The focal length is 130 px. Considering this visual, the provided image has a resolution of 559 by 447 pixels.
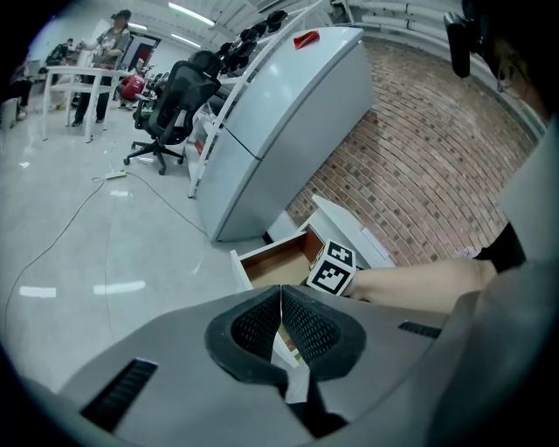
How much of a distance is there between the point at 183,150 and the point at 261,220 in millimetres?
1599

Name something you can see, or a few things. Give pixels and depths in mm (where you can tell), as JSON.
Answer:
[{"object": "brick wall", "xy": [419, 158]}, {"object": "grey cabinet", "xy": [279, 114], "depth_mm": 490}]

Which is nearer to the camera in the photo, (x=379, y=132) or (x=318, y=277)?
(x=318, y=277)

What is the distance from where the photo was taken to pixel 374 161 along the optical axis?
30.50 inches

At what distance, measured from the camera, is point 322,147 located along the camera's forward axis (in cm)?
79.2

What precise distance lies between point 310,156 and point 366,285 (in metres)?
0.82

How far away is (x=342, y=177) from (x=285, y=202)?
0.50 metres

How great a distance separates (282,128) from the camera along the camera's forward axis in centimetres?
53.8

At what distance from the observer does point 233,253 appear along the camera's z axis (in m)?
0.32

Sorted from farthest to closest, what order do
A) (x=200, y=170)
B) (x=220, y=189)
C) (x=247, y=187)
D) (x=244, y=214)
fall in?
(x=200, y=170)
(x=244, y=214)
(x=220, y=189)
(x=247, y=187)

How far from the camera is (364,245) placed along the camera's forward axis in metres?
0.44

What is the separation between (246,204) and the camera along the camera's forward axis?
0.83 meters

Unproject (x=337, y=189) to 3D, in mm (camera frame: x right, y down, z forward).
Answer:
(437, -253, 953)

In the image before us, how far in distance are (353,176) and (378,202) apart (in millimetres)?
263

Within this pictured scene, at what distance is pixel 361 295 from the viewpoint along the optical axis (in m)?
0.21

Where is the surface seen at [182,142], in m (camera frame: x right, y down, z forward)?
(-1.447, -1.188, 1.513)

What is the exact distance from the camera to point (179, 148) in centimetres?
149.1

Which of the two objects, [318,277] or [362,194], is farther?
[362,194]
